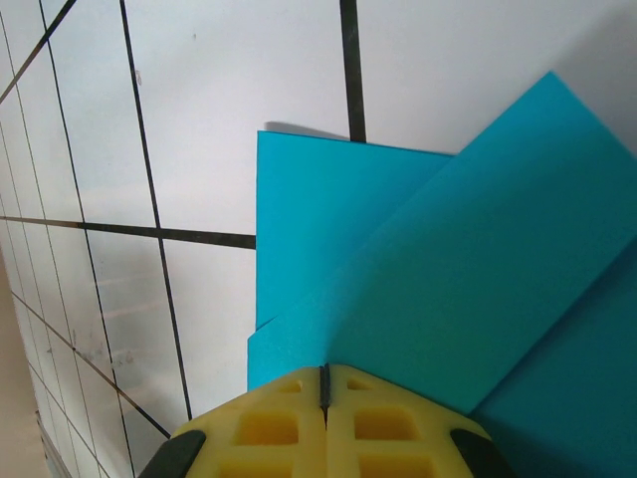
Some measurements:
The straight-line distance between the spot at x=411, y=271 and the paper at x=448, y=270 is 0.3 in.
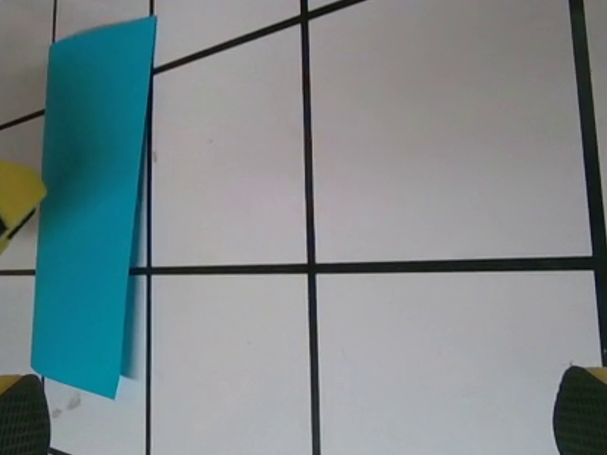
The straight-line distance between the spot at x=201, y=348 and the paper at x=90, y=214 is 4.3 in.
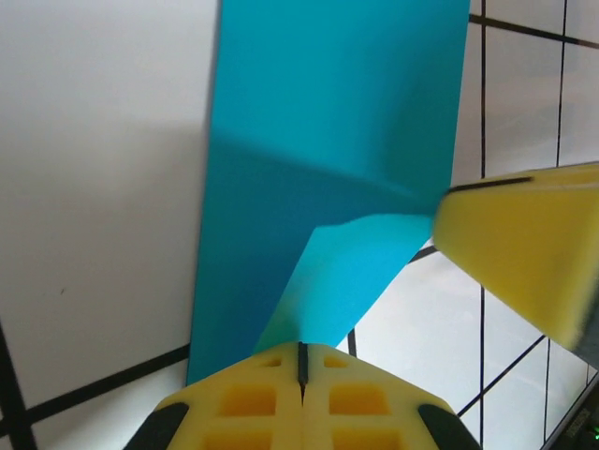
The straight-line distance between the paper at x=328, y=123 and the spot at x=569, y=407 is 14.5 in.
